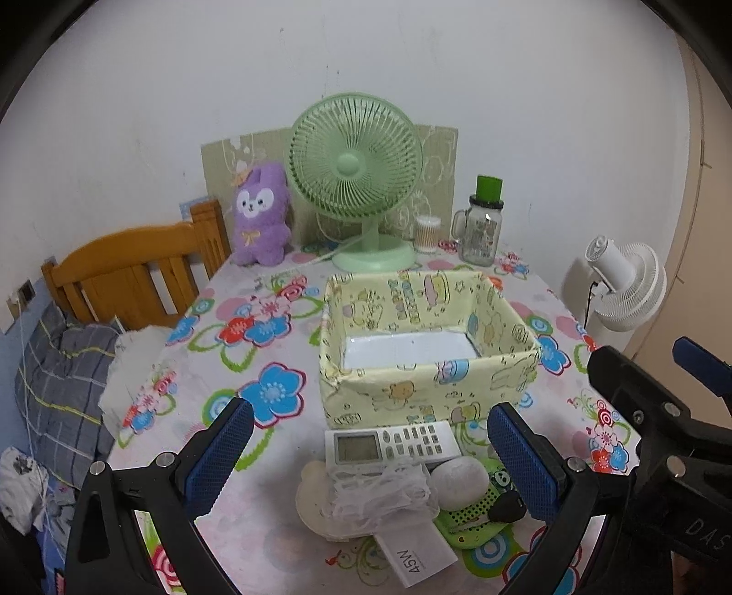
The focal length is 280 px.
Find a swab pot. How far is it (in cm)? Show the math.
Position in the image: (428, 234)
Edge pixels: (425, 253), (428, 215)
Span in the image = √((428 − 425)² + (253 − 215)²) = 38 px
Real span ≈ 8.4 cm
Distance from the camera = focal length × real span ÷ span in the image = 280 × 8.4 ÷ 38 = 61.9 cm
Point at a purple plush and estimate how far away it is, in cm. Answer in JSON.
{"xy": [261, 220], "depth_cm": 51.7}
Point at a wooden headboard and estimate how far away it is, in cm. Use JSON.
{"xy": [133, 266], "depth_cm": 60.2}
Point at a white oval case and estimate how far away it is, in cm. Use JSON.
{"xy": [460, 481], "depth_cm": 19.7}
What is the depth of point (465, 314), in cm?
36.3
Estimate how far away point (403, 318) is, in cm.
35.8
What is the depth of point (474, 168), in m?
0.562
